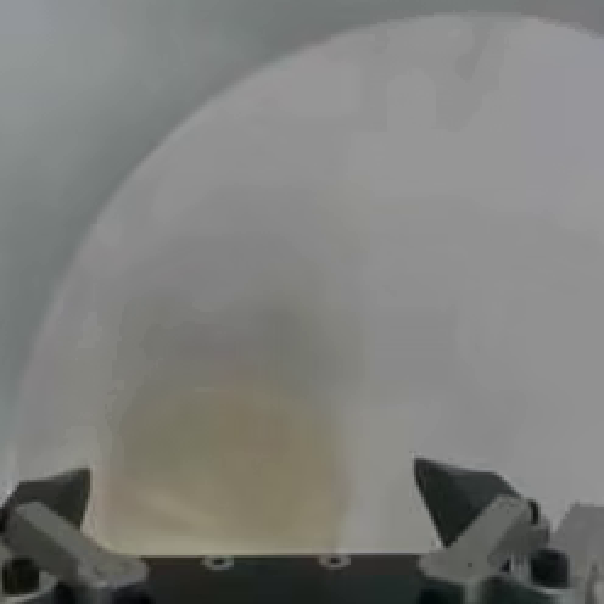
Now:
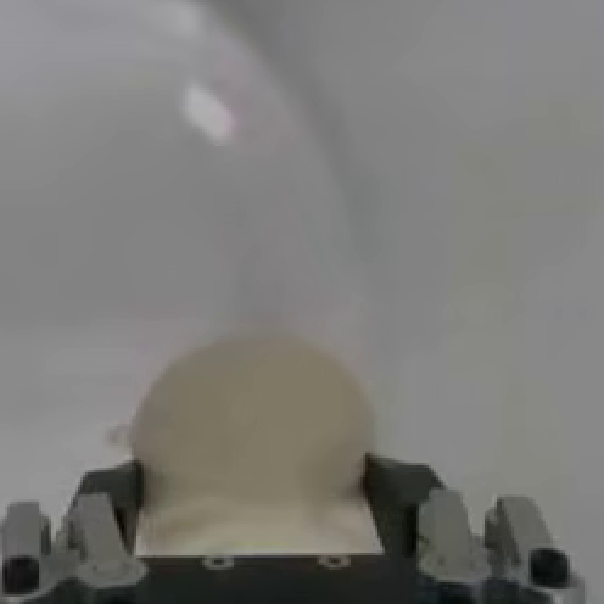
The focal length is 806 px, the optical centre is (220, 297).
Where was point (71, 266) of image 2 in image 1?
[537, 432]
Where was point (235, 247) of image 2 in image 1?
out of view
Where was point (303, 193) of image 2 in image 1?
out of view
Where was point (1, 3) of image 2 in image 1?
[539, 117]
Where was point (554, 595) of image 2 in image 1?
on the gripper
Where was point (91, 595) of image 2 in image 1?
on the gripper
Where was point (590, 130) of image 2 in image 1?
out of view
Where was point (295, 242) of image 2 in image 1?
out of view
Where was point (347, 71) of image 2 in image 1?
out of view
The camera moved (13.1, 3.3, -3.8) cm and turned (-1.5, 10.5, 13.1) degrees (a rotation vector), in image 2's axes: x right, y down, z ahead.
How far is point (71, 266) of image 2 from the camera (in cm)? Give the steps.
Same point in image 1: (537, 432)
Lens distortion: small
Corrected for the turn = (537, 432) rotated by (1.5, -10.5, -13.1) degrees = (395, 349)
Parallax in x = 395 - 71 = 324 px
Pixels from centre = 395 - 220 = 175 px
Depth = (focal length × move right - pixels from centre × move ahead) / parallax = (806 × 13.1 - 175 × (-3.8)) / 324 = (10558.6 - (-665)) / 324 = 11223.6 / 324 = 34.6 cm
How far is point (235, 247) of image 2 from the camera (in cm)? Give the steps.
Same point in image 1: out of view, so can't triangulate
Depth ≈ 36.8 cm
